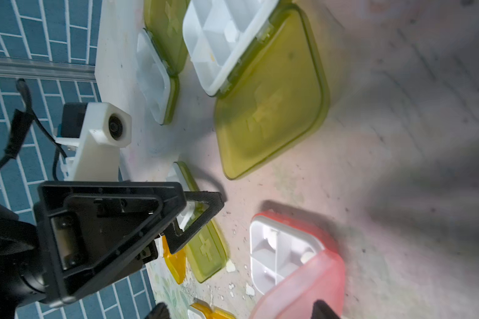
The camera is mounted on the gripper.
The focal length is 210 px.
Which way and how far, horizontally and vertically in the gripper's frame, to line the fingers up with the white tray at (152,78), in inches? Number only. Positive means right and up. (-4.0, +3.5)
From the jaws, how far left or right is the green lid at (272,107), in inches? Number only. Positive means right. +1.0
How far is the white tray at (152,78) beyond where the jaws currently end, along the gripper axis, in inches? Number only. 8.8
